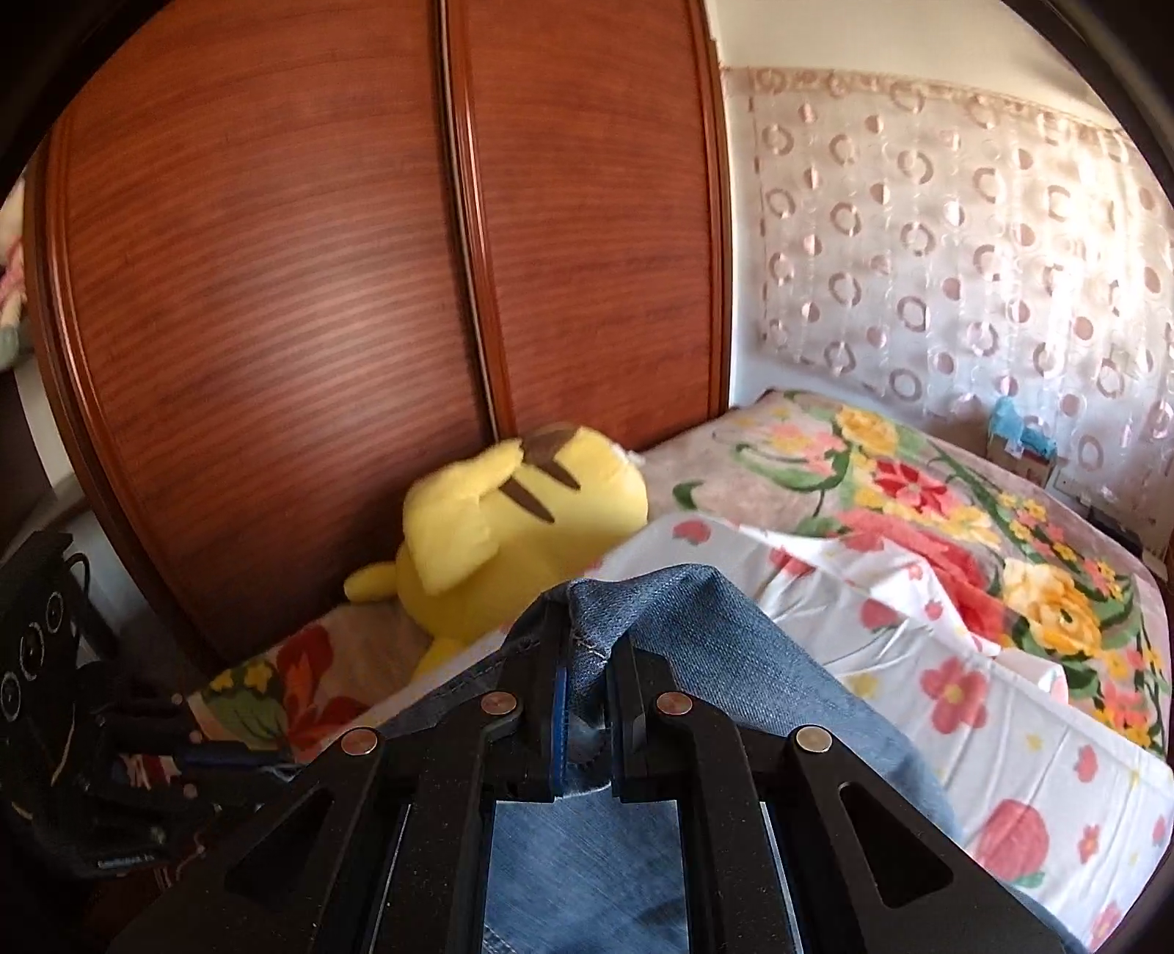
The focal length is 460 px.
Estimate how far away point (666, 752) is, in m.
0.07
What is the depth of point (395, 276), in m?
0.62
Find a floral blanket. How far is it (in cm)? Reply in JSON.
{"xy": [808, 465], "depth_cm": 92.2}
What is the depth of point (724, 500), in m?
0.79
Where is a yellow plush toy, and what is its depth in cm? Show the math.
Location: (503, 525)
Opposite edges: (399, 596), (616, 445)
Size in the image = sqrt((616 - 399)^2 + (596 - 445)^2) = 264 px
Real size ≈ 37.1 cm
Distance from the camera = focal length * real size / size in the image = 460 * 37.1 / 264 = 64.6 cm
